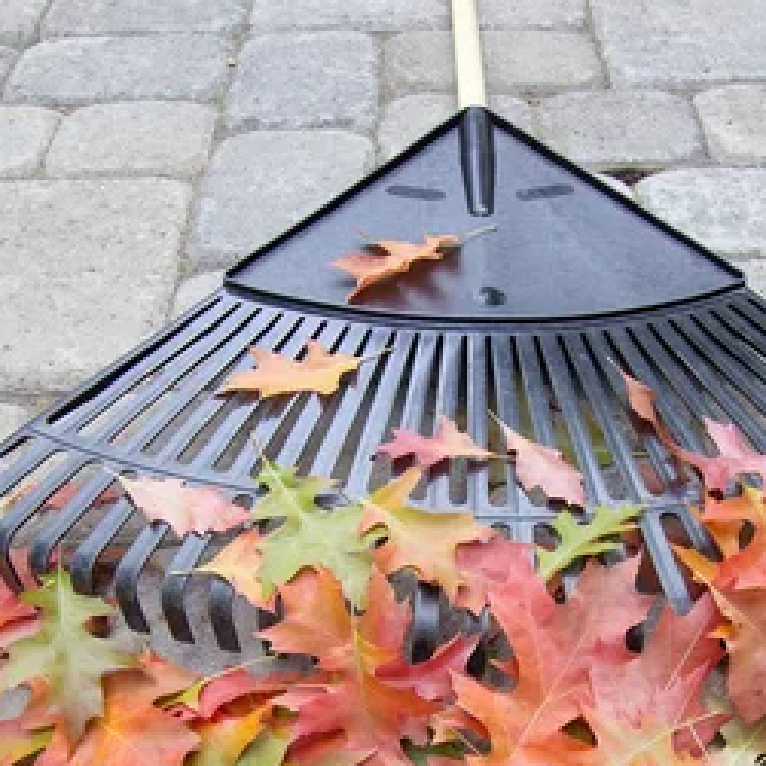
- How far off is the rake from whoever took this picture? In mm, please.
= 1090
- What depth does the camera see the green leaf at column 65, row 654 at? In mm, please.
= 973
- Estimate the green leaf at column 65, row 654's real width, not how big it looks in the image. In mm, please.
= 85
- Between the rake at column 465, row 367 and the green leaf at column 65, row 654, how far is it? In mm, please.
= 283
